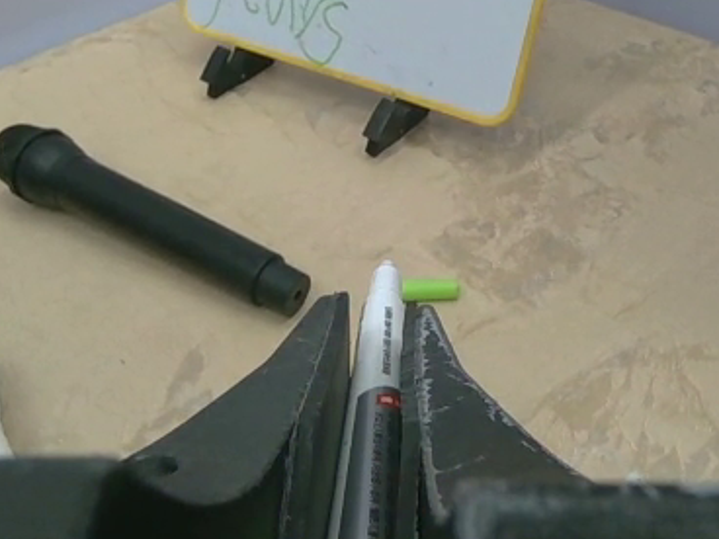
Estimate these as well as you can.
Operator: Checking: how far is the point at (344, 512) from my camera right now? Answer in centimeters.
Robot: 9.8
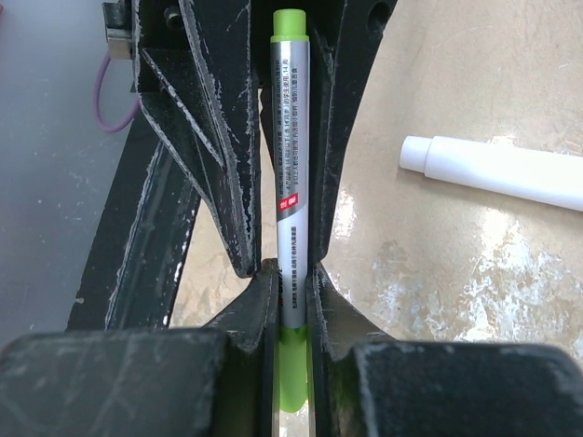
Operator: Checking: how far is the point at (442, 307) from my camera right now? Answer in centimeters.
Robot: 25.6
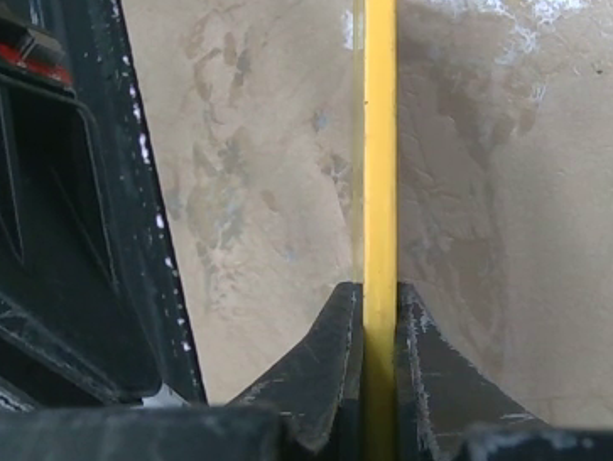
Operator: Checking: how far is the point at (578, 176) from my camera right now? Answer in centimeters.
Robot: 27.2
